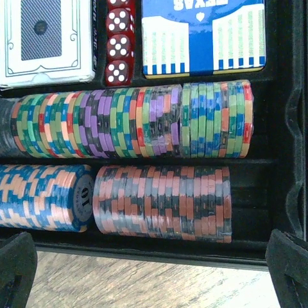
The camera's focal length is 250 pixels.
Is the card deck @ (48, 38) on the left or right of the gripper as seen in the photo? left
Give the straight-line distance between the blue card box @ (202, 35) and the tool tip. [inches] 4.4 in
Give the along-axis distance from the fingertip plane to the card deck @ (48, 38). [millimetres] 100 mm
